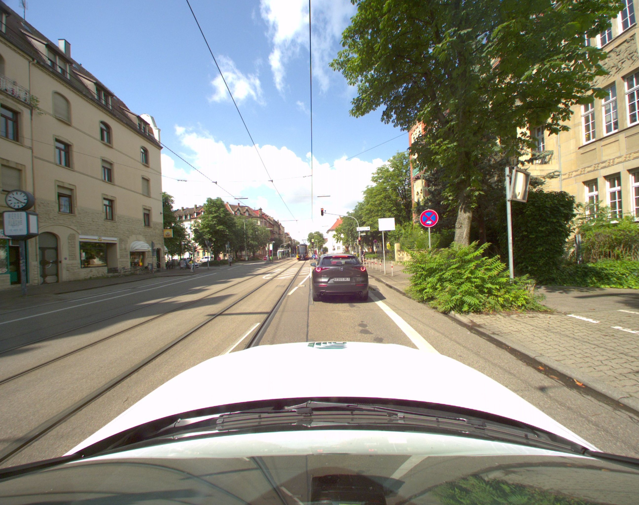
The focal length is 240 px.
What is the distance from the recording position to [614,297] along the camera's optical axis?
590cm

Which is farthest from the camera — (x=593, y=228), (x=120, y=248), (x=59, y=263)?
(x=120, y=248)

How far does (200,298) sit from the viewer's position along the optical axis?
897 centimetres

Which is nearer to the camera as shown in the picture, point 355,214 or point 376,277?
point 376,277

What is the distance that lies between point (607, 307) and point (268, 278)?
14185 mm

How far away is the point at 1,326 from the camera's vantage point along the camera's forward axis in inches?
256

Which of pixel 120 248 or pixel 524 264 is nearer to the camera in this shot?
pixel 524 264

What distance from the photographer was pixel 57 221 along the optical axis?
17.3 m

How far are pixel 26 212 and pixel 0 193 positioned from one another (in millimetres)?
4195

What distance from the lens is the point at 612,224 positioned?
10.5 m

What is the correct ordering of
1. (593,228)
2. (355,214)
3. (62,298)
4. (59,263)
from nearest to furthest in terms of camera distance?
(593,228)
(62,298)
(59,263)
(355,214)

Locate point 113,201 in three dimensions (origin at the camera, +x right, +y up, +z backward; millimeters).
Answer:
(-19760, 4564, -22390)

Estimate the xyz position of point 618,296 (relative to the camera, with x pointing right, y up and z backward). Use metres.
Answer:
(7.32, -1.12, -5.95)

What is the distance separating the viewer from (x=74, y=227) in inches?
728

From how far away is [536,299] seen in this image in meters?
5.51

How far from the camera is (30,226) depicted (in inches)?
455

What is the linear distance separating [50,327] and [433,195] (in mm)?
14525

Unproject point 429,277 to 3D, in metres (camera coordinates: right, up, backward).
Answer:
(3.04, -0.76, -6.86)

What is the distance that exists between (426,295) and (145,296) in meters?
11.7

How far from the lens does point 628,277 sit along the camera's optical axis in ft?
23.7

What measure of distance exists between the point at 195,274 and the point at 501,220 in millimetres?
26154

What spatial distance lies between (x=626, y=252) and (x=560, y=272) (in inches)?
183

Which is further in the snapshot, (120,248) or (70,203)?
(120,248)
